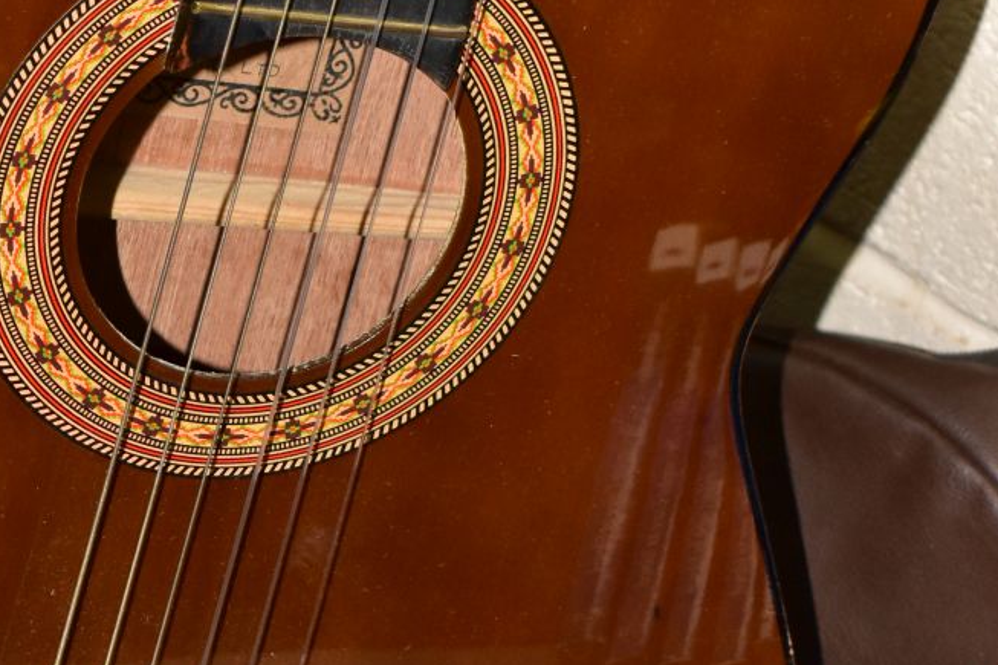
How wide does the guitar sound hole at <272, 204> measure? Roughly is fine. Say it as you would aloud. -> Ninety-one millimetres
